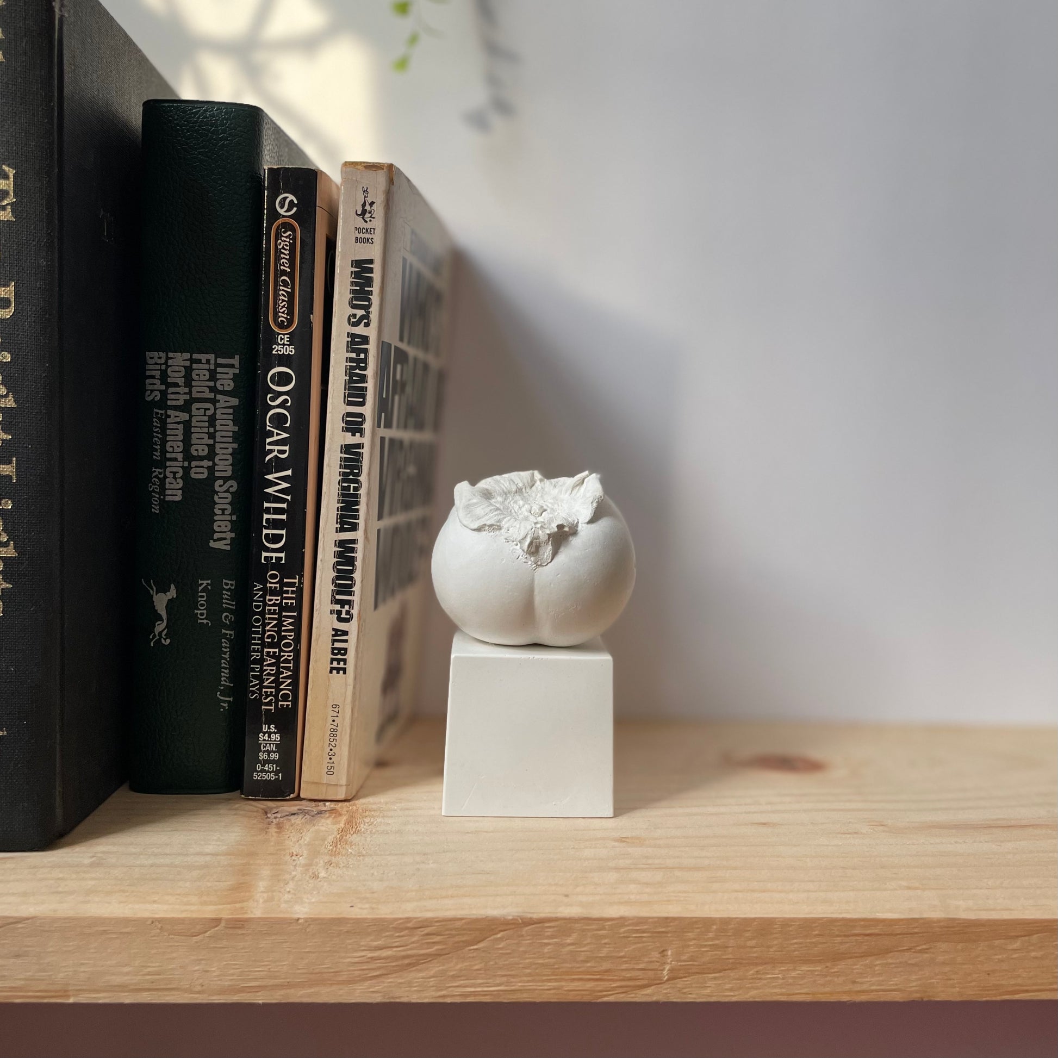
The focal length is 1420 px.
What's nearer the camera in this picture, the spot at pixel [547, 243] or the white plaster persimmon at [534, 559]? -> The white plaster persimmon at [534, 559]
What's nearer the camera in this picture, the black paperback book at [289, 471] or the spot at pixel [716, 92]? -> The black paperback book at [289, 471]
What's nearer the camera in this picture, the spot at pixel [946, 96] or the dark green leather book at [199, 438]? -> The dark green leather book at [199, 438]
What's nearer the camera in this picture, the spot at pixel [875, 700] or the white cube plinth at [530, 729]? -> The white cube plinth at [530, 729]
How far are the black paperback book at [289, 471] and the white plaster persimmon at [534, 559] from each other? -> 2.9 inches
